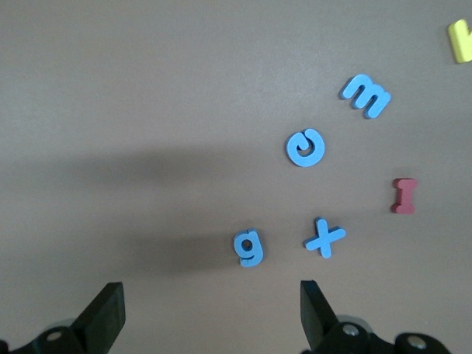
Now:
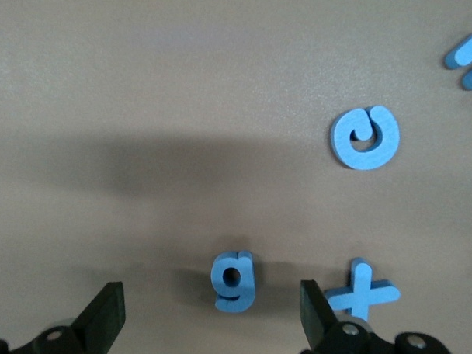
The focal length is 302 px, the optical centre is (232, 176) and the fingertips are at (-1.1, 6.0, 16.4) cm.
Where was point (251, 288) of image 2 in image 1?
[260, 249]
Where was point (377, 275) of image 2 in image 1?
[331, 224]
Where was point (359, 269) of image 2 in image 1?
[319, 223]
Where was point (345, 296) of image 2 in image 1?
[315, 240]
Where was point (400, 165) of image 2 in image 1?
[329, 159]
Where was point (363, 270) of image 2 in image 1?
[322, 223]
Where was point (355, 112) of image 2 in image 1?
[297, 135]
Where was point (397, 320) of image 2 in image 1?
[348, 247]
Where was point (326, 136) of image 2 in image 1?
[283, 150]
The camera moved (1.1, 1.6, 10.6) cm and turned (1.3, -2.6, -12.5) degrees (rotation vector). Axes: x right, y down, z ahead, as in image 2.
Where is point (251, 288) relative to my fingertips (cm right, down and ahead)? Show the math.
Match in image 1: (260, 249)
Lens distortion: small
Without the rotation = (260, 249) rotated by (-1.3, 2.6, 12.5) degrees = (257, 262)
Parallax in y = 262 - 288 = -26 px
Pixels from centre = 262 - 176 = 86 px
Depth = (focal length × move down - pixels from centre × move ahead) / parallax = (302 × 1.6 - 86 × 10.6) / (-26) = (483.2 - 911.6) / (-26) = -428.4 / (-26) = 16.5 cm
Right of the camera = (x - centre x) × depth / focal length = (251 - 232) × 16.5 / 302 = 1.0 cm
Down from the camera = (y - centre y) × depth / focal length = (288 - 176) × 16.5 / 302 = 6.1 cm
From the fingertips = (right, down, depth) - fingertips = (1.0, 6.1, 16.5) - (-1.1, 6.0, 16.4) = (2.1, 0.1, 0.1) cm
Between the fingers? maybe
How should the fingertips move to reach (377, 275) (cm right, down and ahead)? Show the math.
Match in image 1: (331, 224)
Lens distortion: small
Without the rotation = (331, 224) rotated by (-1.3, 2.6, 12.5) degrees = (333, 254)
Parallax in x = 333 - 377 = -44 px
Pixels from centre = 333 - 232 = 101 px
Depth = (focal length × move right - pixels from centre × move ahead) / parallax = (302 × 1.1 - 101 × 10.6) / (-44) = (332.2 - 1070.6) / (-44) = -738.4 / (-44) = 16.8 cm
Right of the camera ≈ 8.2 cm
Down from the camera ≈ 5.6 cm
From the fingertips = (right, down, depth) - fingertips = (8.2, 5.6, 16.8) - (-1.1, 6.0, 16.4) = (9.3, -0.4, 0.4) cm
Between the fingers? no
